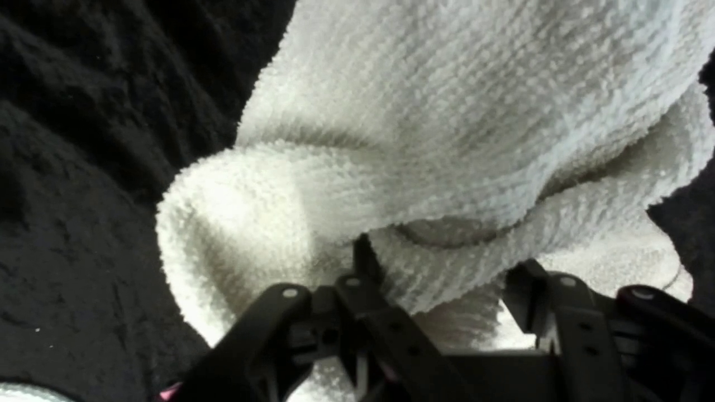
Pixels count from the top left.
what is distance between the grey-white cloth at pixel (425, 151) and the spot at (679, 195)
Use cm. Just the number. 13
what is distance between the spot at (584, 235) and the spot at (430, 383)
Use cm. Just the number. 8
what is distance between the spot at (511, 114) and the spot at (370, 25)
Use cm. Just the number. 5
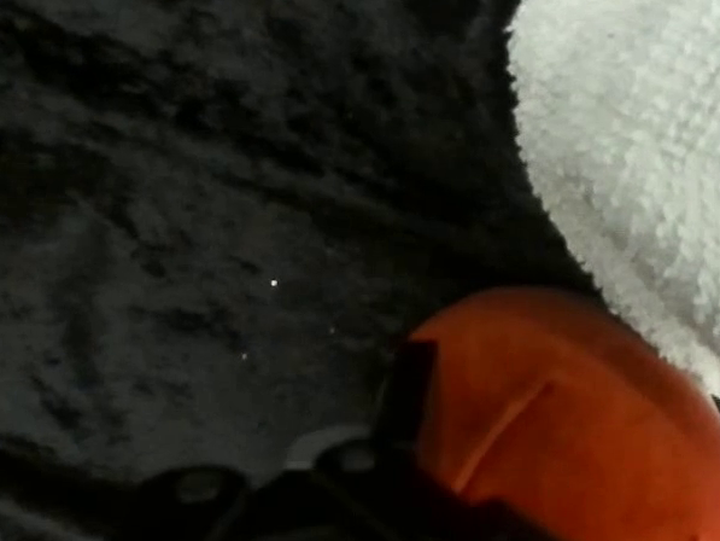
what is distance between the spot at (29, 345) and the spot at (176, 323)
Use cm. Just the number. 4
what is distance between the spot at (241, 186) and the spot at (41, 105)
Use cm. Just the number. 4
what is distance between the spot at (349, 274) and the spot at (678, 280)
Use cm. Just the number. 9
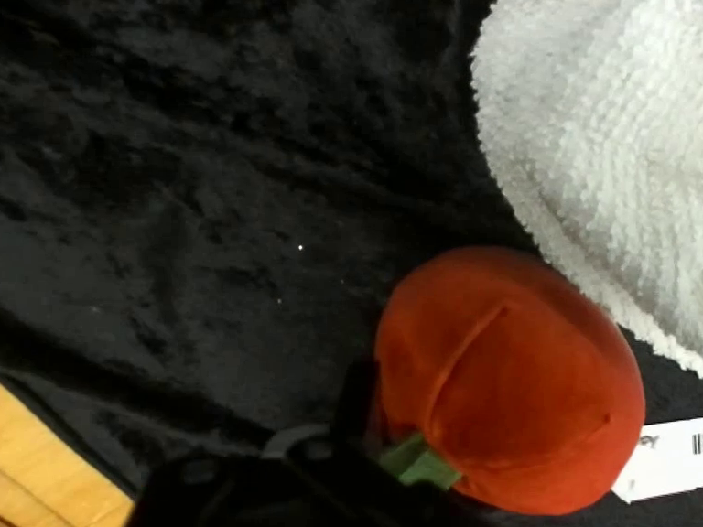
what is distance between the white tag at pixel (682, 459) and the spot at (515, 406)
Use cm. Just the number. 12
what is distance between the spot at (459, 462) and the spot at (188, 261)
Use cm. Just the number. 11
what is distance between the spot at (606, 76) and the red-orange ball at pixel (507, 380)
Use cm. Just the number. 8
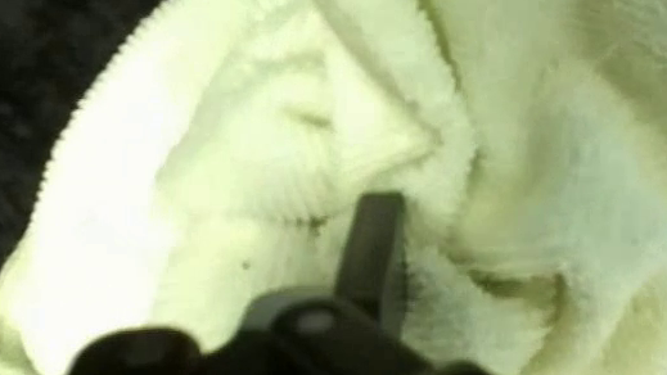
what is distance between the crumpled pale yellow-green terry cloth at pixel (620, 80) and the spot at (131, 138)
Use cm. Just the number. 10
what is distance between the spot at (151, 80) and the spot at (605, 279)
Use cm. Just the number. 10
what is distance between the spot at (666, 198) and the spot at (540, 127)
Use cm. Just the number. 2
